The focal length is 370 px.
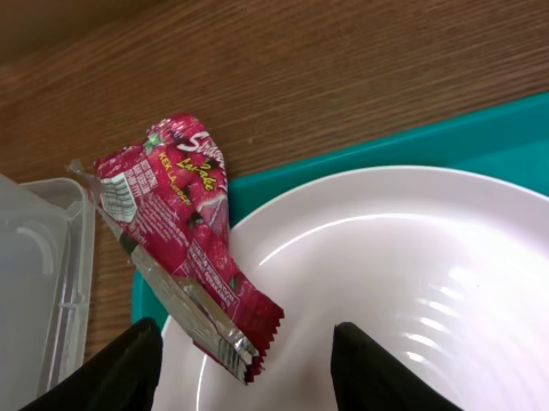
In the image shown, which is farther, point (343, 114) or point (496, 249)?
point (343, 114)

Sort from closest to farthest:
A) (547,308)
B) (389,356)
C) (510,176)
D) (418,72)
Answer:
(389,356) < (547,308) < (510,176) < (418,72)

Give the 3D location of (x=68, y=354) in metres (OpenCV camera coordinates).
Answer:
(-0.101, 0.073, 0.173)

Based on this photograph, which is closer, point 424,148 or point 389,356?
point 389,356

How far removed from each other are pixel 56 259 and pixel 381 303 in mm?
165

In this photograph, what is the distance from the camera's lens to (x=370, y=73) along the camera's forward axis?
0.656 feet

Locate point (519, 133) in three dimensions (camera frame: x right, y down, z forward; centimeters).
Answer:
(10.3, -3.1, 16.3)

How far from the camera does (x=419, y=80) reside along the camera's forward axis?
7.57 inches

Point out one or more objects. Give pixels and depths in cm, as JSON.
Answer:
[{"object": "white plate", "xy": [430, 298], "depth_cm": 14.9}]

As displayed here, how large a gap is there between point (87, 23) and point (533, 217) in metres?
0.295

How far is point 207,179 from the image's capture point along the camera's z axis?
152mm

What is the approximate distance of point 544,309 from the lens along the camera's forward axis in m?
0.138

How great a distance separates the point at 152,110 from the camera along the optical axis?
22.4cm

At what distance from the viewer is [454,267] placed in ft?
0.494

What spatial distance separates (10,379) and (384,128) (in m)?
0.224

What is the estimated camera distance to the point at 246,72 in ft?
0.719

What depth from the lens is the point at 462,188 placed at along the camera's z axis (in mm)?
145

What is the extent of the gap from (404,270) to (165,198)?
0.100 metres
